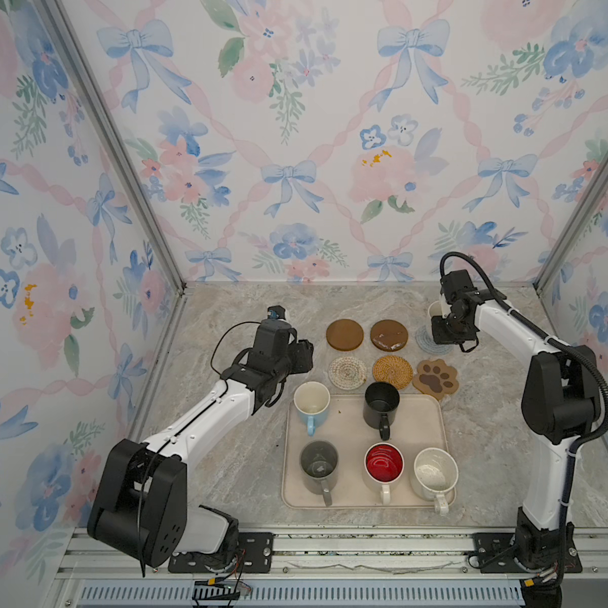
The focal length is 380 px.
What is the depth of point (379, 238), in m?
1.139
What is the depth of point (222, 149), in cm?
92.9
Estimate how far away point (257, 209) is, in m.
1.054
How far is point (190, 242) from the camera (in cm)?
114.3
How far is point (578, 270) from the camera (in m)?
1.086
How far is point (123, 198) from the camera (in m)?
0.975
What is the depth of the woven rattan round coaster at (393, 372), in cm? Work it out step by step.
Opposite edges: (373, 372), (413, 372)
Real size ≈ 10.9 cm
Size in pixels = 413 - 373 = 40 px
Depth = focal length × real size / size in pixels = 380 × 10.9 / 40 = 103.5 cm
